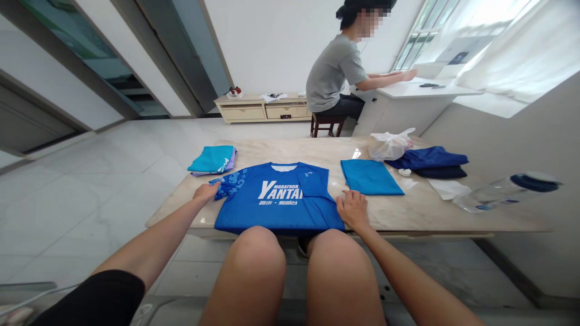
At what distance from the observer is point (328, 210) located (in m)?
0.507

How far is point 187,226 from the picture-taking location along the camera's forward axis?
35.2 cm

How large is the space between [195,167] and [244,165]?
22.4cm

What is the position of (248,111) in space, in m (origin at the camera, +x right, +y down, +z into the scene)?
(-0.554, -0.970, 1.978)

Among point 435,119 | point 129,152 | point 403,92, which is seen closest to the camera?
point 403,92

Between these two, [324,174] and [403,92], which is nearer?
[324,174]

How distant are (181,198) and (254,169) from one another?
34.5 centimetres

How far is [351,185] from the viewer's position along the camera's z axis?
595 millimetres

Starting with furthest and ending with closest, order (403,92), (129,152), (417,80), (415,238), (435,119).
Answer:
(129,152), (417,80), (435,119), (403,92), (415,238)

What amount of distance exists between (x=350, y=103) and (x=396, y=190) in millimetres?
972

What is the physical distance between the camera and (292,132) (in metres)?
1.862

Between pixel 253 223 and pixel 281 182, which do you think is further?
pixel 281 182

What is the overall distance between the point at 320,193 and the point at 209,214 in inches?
17.41

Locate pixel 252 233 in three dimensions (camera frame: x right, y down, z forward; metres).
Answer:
(-0.071, 0.191, 0.290)

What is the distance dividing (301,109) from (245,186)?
5.776ft

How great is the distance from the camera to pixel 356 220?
1.399 ft

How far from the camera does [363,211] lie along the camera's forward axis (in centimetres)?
46.1

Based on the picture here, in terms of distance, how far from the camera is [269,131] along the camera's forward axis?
6.471ft

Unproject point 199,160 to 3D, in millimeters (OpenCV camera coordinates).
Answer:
(-448, -24, 714)

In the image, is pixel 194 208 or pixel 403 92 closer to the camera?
pixel 194 208

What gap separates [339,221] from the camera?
47.5 centimetres

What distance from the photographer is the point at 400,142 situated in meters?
0.636

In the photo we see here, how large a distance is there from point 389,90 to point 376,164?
660mm
